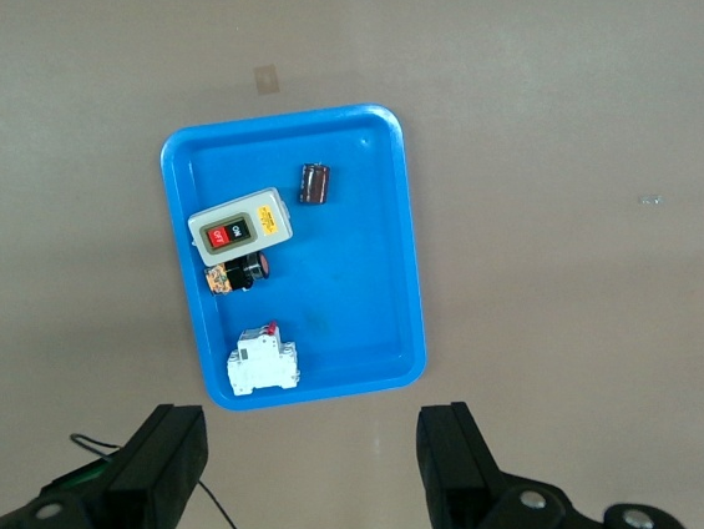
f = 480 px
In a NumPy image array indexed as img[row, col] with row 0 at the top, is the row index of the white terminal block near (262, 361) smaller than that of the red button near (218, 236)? No.
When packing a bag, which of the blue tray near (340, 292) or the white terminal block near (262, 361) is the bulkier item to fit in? The blue tray.
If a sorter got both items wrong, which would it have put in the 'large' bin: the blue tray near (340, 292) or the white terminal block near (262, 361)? The white terminal block.
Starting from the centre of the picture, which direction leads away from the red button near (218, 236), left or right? Right.
